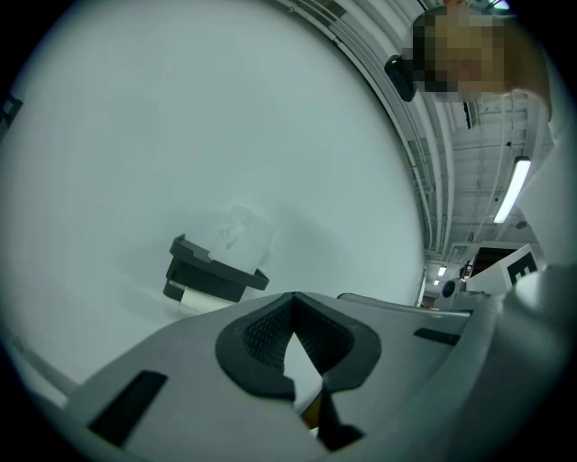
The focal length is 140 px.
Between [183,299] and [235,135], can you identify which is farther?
[235,135]

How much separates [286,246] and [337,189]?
0.924 ft

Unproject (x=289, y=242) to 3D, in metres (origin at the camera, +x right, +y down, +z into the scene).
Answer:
(0.001, 0.034, 0.357)

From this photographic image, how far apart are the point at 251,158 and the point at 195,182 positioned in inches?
5.42

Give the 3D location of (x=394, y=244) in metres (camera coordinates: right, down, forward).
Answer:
(0.764, 0.107, 0.847)

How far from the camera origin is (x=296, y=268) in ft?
1.218

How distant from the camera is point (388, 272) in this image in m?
0.810

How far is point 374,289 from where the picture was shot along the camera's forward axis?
693mm

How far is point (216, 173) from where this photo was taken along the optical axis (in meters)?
0.253

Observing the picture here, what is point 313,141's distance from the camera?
39.1 centimetres

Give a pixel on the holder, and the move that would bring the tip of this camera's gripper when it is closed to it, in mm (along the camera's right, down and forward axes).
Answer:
[212, 270], offset (-118, 5, 64)

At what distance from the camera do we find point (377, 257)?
0.677 metres

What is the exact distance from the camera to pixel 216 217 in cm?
25.8

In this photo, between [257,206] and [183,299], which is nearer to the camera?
[183,299]

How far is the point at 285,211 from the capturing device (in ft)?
1.134

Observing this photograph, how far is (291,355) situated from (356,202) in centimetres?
63.7

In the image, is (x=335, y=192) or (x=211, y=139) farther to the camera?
(x=335, y=192)

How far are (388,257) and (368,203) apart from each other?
465 millimetres
